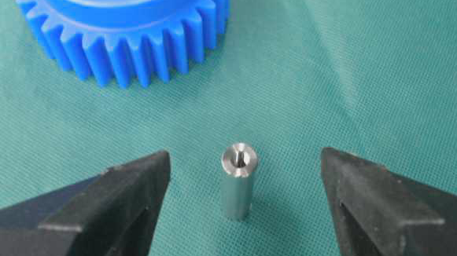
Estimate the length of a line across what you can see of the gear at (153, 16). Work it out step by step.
True size ≈ 7.0 cm
Opposite edges: (24, 16), (228, 16)
Size in the image = 228 − 24 = 204 px
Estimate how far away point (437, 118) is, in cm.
18.2
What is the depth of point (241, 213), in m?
0.156
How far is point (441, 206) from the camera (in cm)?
9.3
